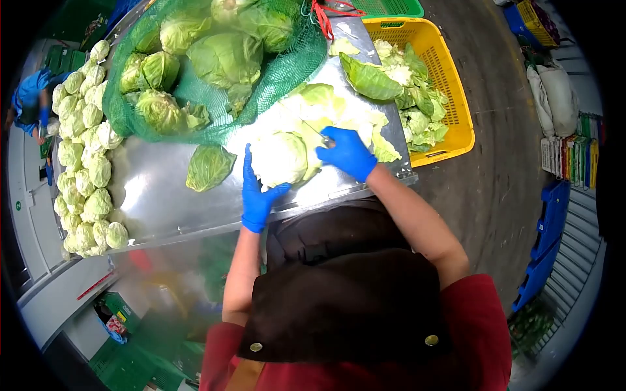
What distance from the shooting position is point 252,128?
484 millimetres

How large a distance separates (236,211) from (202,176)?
5.28 inches

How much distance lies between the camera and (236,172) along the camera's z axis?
20.03 inches

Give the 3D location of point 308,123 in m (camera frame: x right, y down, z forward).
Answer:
(0.005, -0.156, 0.445)

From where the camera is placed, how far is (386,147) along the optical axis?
45.7cm

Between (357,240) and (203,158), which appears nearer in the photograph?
(357,240)

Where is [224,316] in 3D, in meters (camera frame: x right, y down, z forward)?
(-0.164, 0.254, 0.325)

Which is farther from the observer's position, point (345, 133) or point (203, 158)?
point (203, 158)

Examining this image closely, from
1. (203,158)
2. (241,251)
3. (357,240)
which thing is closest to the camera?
(357,240)

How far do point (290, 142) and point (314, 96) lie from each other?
157 millimetres

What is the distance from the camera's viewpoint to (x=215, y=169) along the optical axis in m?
0.467

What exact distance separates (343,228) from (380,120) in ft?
0.893

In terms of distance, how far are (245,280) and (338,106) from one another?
0.432 meters

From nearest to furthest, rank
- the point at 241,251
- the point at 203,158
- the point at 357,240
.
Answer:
1. the point at 357,240
2. the point at 241,251
3. the point at 203,158

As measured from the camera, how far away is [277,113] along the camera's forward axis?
0.465 metres

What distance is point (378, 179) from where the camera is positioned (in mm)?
346

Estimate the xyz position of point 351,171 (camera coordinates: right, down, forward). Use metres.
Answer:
(0.079, -0.034, 0.342)

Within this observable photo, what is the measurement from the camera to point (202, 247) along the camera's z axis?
51.35 inches

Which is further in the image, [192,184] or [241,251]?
[192,184]

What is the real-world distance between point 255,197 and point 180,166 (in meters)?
0.319

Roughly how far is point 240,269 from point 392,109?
49.8 cm

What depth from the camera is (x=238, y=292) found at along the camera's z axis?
33.8 cm

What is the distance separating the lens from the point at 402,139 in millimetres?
455
